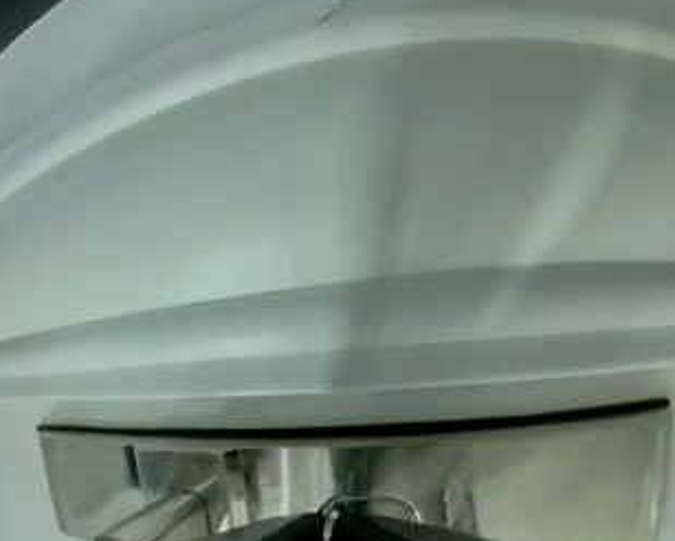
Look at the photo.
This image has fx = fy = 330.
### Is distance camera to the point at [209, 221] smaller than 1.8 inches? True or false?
false

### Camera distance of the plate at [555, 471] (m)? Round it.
0.09

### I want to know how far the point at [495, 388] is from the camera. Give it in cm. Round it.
10

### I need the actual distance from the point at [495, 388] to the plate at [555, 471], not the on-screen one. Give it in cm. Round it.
4

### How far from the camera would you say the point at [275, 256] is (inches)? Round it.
4

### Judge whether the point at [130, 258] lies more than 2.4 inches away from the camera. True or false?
true

